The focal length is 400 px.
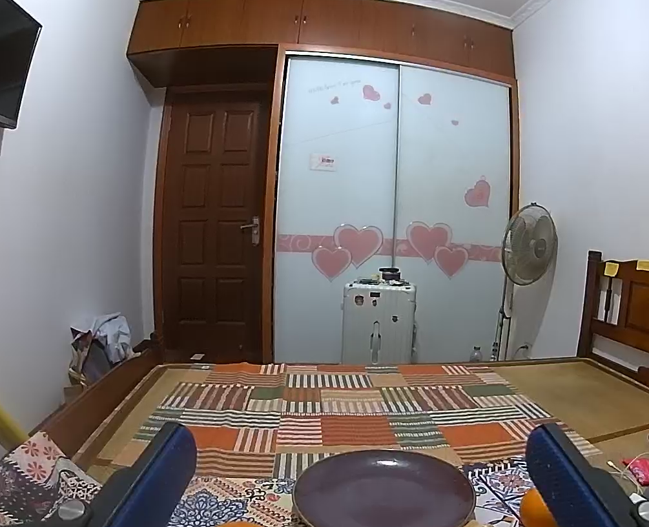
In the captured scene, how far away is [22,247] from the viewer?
1.305 m

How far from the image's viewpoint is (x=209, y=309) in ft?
9.329

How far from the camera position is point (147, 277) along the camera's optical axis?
2.804m

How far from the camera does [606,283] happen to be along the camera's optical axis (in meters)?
1.475

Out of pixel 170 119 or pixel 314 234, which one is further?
pixel 170 119

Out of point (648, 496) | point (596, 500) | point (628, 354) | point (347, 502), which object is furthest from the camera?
point (628, 354)

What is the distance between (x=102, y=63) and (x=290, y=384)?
6.682 feet

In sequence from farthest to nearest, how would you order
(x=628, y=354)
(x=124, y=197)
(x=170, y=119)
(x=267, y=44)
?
(x=170, y=119)
(x=124, y=197)
(x=267, y=44)
(x=628, y=354)

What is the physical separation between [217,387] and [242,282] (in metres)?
1.677

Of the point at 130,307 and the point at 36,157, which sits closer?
the point at 36,157

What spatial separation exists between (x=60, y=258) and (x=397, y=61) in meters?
2.188

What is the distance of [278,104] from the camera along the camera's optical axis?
2.211m

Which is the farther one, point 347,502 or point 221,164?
point 221,164

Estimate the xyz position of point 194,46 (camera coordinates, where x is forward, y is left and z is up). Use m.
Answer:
(2.132, 0.834, 1.371)

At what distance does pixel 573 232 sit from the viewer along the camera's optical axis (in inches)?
69.93

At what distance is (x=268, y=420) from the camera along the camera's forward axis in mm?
992

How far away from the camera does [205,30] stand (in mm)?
2129

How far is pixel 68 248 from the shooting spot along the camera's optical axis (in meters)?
1.711

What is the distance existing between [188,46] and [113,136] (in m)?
0.718

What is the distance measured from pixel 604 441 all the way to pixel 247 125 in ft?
9.333

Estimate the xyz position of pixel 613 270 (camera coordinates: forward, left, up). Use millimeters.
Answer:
(1416, -1262, 6)

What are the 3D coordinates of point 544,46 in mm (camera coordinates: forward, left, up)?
(1929, -1302, 1406)

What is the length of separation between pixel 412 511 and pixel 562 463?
1.110 ft
